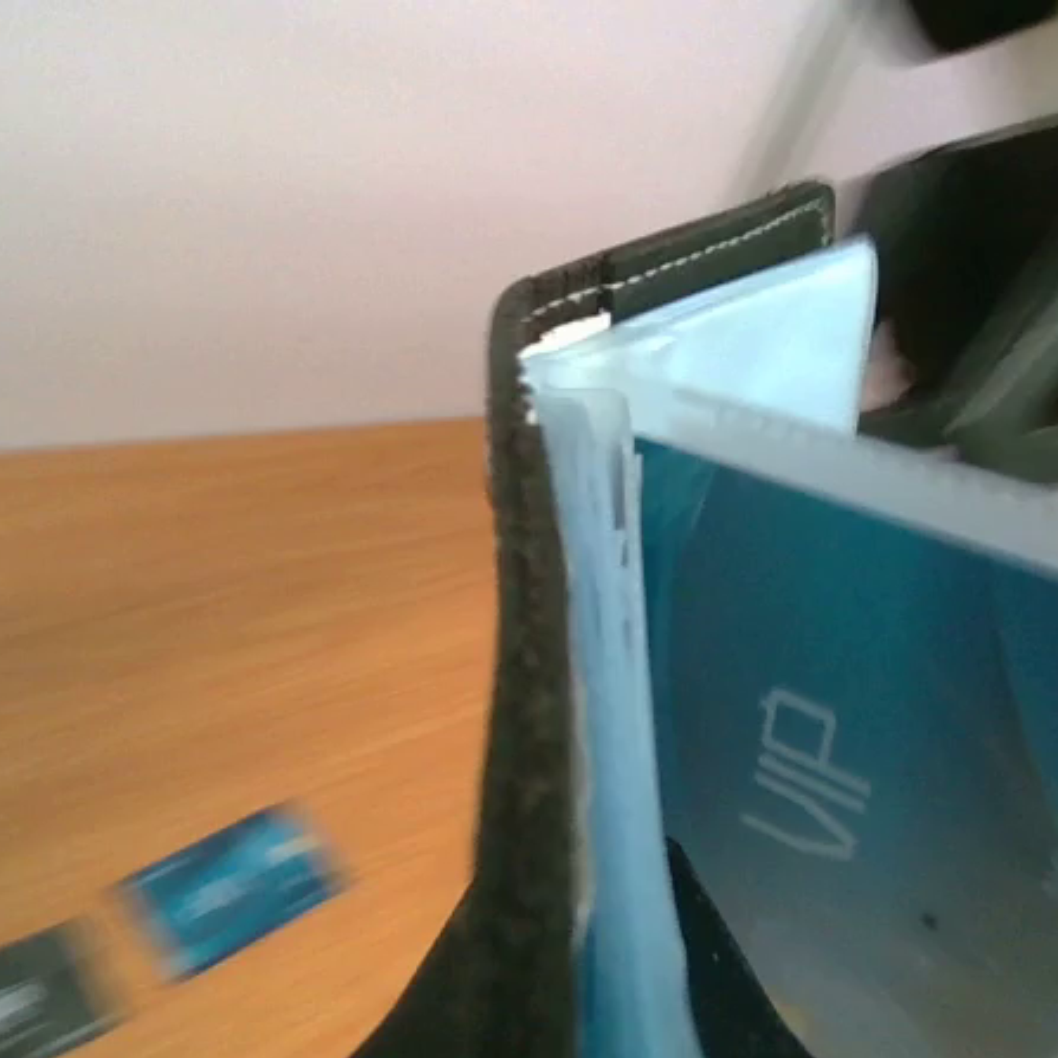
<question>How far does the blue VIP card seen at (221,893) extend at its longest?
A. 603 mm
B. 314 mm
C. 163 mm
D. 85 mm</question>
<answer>D</answer>
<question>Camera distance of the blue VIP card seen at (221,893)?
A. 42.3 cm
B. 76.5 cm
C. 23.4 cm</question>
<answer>A</answer>
